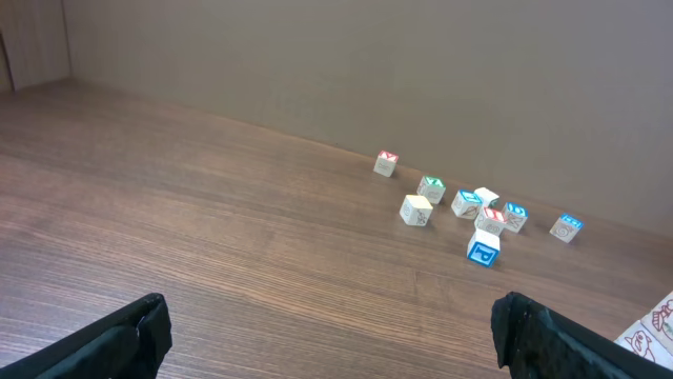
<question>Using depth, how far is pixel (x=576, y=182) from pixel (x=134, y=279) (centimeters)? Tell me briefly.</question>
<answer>The actual distance between pixel (x=576, y=182) and pixel (x=134, y=279) is close to 69.6 centimeters.</answer>
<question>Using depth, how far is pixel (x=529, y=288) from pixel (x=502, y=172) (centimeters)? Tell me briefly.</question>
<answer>The actual distance between pixel (x=529, y=288) and pixel (x=502, y=172) is close to 27.4 centimeters.</answer>
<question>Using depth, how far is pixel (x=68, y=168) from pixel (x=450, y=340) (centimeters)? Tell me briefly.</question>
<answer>The actual distance between pixel (x=68, y=168) and pixel (x=450, y=340) is close to 45.6 centimeters.</answer>
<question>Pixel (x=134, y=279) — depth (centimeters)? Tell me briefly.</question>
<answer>Seen from the camera, pixel (x=134, y=279) lies at a depth of 28.6 centimeters.</answer>
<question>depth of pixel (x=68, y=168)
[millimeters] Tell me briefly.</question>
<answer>From the lens, pixel (x=68, y=168) is about 394 millimeters away.</answer>
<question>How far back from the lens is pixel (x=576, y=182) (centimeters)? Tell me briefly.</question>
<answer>Pixel (x=576, y=182) lies at roughly 61.6 centimeters from the camera.</answer>
